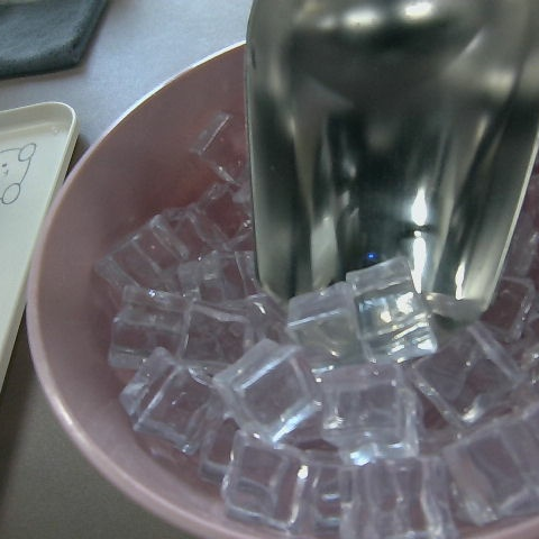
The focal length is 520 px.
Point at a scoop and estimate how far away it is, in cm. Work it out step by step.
Pixel: (396, 145)
Edge pixels: (249, 155), (536, 155)
Size in the image = 536 - 249 = 287 px
Actual size ≈ 9.0 cm
Distance = focal length · actual size / size in the image = 520 · 9.0 / 287 = 16.3 cm
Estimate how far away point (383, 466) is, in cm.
13.3
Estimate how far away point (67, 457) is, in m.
0.230
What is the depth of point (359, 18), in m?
0.157
